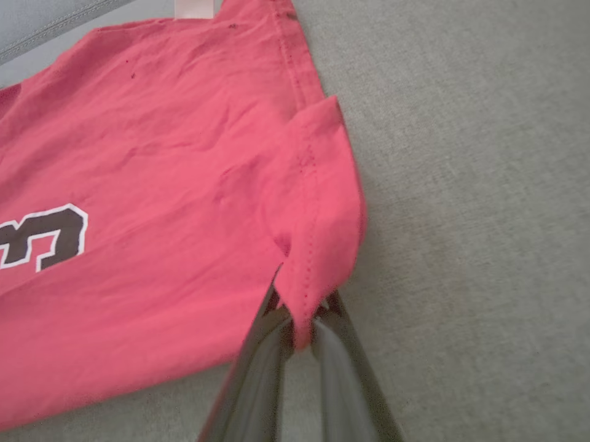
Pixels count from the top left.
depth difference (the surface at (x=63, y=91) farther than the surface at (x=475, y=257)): 0.080 m
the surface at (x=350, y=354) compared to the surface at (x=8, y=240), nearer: the surface at (x=350, y=354)
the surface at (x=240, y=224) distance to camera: 0.133 m
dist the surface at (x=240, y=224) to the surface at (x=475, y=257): 0.102 m
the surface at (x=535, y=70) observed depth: 0.160 m
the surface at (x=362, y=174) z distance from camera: 0.150 m
